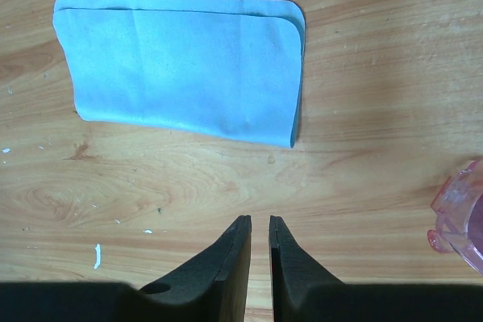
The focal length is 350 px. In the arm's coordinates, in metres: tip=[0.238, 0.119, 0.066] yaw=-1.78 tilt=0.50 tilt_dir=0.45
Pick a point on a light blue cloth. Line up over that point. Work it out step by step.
Light blue cloth: at (185, 62)
Going straight down, the gripper lands at: (292, 173)
Error right in the image ≈ -0.058 m
Error up in the image ≈ 0.056 m
Image right, in the arm's axes = (cos(yaw), sin(yaw)) = (cos(-1.78), sin(-1.78)) = (-0.208, -0.978)
Image up, in the arm's axes = (-sin(yaw), cos(yaw)) = (0.978, -0.208)
Move = error right * image right + error up * image up = -0.058 * (-0.208, -0.978) + 0.056 * (0.978, -0.208) = (0.067, 0.045) m
Goal = tip + move = (0.238, 0.119) + (0.067, 0.045) = (0.305, 0.164) m
Distance to move = sqrt(0.067^2 + 0.045^2) = 0.081 m
Already lined up (within 0.02 m)? 0.081 >= 0.02, so no
